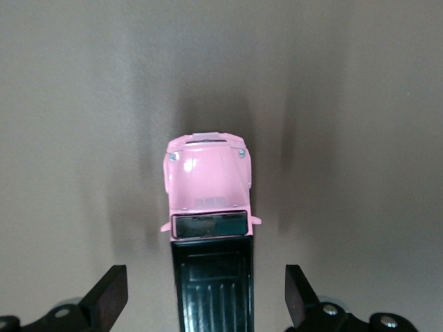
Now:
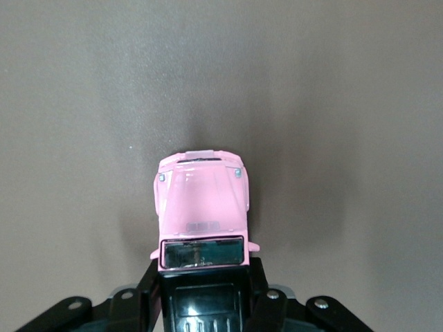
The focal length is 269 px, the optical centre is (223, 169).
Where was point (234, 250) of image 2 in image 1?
moved
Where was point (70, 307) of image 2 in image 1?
on the gripper
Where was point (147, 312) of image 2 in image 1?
on the gripper
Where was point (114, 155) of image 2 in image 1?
out of view
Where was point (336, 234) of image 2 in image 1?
out of view
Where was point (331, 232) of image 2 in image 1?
out of view
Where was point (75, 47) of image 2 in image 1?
out of view
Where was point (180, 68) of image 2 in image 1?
out of view
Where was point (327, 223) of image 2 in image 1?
out of view
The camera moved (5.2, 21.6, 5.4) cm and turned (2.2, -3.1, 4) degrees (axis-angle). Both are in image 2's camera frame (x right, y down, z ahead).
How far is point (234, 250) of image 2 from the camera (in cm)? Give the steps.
Same point in image 1: it moved, so can't triangulate
Estimated depth ≈ 12.7 cm
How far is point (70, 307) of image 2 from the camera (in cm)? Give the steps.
Same point in image 1: it moves with the camera, so can't triangulate
Estimated depth ≈ 10.5 cm
